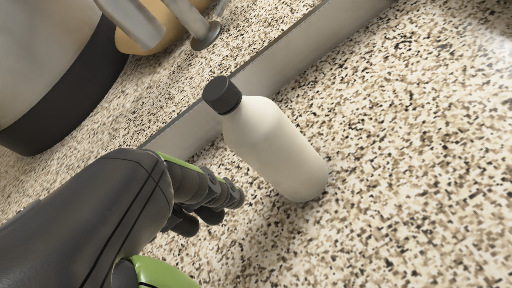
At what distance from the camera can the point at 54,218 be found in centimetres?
9.0

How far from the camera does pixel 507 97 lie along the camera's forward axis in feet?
1.07

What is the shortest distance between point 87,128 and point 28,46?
0.597 ft

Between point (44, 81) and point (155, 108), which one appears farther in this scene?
point (44, 81)

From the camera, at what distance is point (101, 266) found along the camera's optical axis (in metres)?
0.09

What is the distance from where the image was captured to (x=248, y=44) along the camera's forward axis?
0.60 metres

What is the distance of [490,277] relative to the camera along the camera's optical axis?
0.26 meters

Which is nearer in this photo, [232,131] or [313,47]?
[232,131]

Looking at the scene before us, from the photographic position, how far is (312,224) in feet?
1.19

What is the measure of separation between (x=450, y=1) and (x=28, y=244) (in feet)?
1.53

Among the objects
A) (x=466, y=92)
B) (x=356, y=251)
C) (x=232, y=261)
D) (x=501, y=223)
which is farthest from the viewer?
(x=232, y=261)

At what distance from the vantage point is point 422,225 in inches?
12.12

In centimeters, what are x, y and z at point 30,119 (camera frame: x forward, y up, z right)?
(74.7, 4.9, -45.3)

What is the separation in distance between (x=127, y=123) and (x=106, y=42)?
229 millimetres

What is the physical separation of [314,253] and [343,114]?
15.7cm

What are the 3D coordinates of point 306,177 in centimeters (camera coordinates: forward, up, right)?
(35.1, -3.2, 4.8)

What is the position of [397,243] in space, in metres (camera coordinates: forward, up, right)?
(0.311, -0.083, 0.118)

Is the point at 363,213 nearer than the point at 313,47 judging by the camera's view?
Yes

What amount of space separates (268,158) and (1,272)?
25.5cm

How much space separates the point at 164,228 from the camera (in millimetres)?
212

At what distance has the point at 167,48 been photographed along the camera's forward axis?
29.63 inches

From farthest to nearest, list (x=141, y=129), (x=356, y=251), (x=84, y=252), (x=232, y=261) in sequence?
(x=141, y=129), (x=232, y=261), (x=356, y=251), (x=84, y=252)

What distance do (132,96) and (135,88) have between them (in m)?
0.02
